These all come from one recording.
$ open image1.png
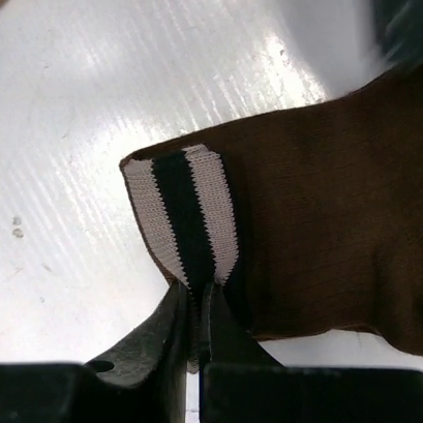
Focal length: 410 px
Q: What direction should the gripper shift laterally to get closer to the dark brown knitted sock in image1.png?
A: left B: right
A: B
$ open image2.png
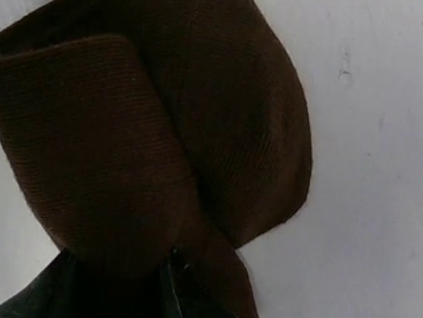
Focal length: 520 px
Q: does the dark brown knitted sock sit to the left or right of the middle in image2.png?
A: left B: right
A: A
